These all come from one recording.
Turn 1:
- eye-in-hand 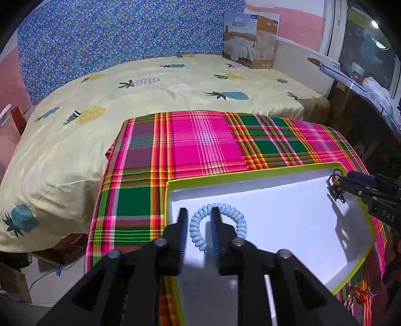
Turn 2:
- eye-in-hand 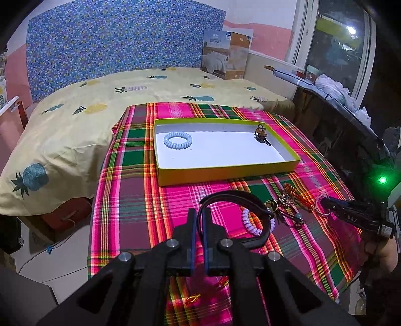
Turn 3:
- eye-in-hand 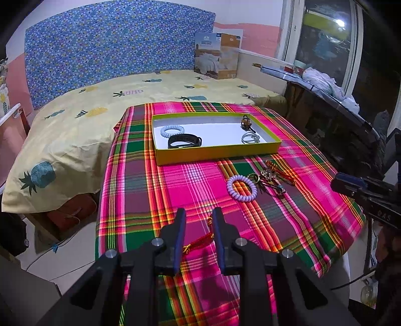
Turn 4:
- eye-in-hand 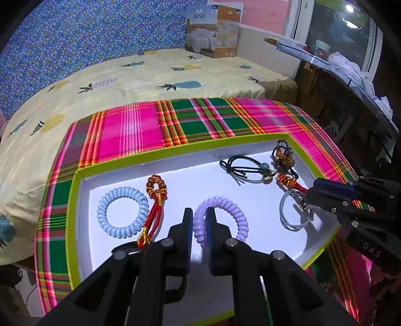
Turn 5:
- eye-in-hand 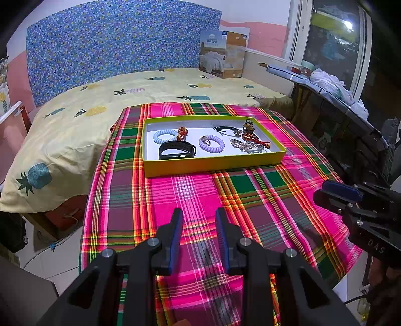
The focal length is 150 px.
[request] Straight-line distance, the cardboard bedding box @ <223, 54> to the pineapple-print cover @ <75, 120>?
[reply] 52.0 inches
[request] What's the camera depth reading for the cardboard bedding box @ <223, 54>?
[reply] 43.8 inches
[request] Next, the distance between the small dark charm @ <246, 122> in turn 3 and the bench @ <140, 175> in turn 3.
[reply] 11.9 inches
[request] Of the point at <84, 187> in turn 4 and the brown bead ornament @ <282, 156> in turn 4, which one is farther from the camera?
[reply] The brown bead ornament @ <282, 156> in turn 4
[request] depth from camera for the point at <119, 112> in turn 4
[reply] 9.3 inches
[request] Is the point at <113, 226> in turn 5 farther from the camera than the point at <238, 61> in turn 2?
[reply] Nope
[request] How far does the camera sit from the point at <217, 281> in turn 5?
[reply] 5.5 inches
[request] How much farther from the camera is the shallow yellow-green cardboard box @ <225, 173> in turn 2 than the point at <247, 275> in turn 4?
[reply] 6.8 inches
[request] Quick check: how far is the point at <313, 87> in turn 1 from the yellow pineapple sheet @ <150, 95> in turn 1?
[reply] 48.5 inches
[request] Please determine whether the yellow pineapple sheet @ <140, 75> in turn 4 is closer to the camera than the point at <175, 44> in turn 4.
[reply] Yep
